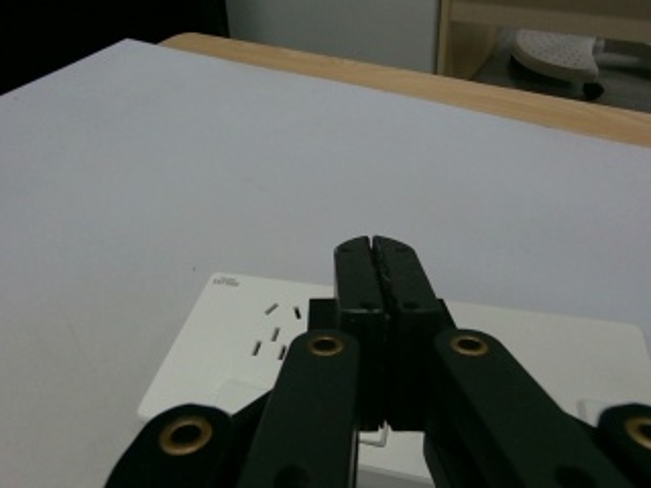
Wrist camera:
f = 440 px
The camera is separated from the spot at column 446, row 444 by 7.0cm.
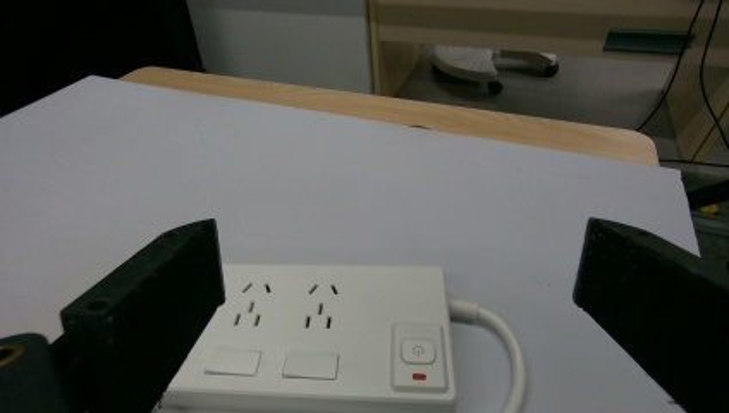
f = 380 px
The camera is separated from the spot at column 549, row 302 by 24.9cm.
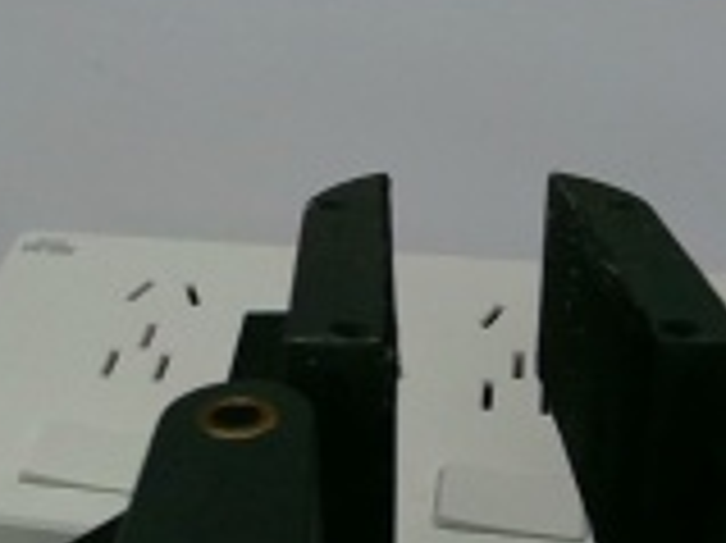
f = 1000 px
The camera is separated from the spot at column 221, row 225 by 30.2cm.
